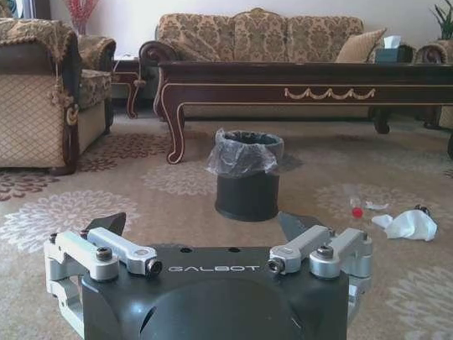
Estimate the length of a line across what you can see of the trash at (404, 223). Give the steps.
Real size ≈ 7.7 cm
Edge pixels: (403, 237), (405, 212)
Apparent size = sqrt((405 - 403)^2 + (237 - 212)^2) = 25 px
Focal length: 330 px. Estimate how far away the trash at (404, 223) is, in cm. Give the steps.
Depth = focal length * real size / apparent size = 330 * 7.7 / 25 = 101.6 cm
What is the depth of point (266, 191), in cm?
107.7
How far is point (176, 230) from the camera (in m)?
1.033
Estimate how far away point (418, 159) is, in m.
1.774
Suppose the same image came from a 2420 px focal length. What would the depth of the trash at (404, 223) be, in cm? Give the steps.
Depth = focal length * real size / apparent size = 2420 * 7.7 / 25 = 745.4 cm
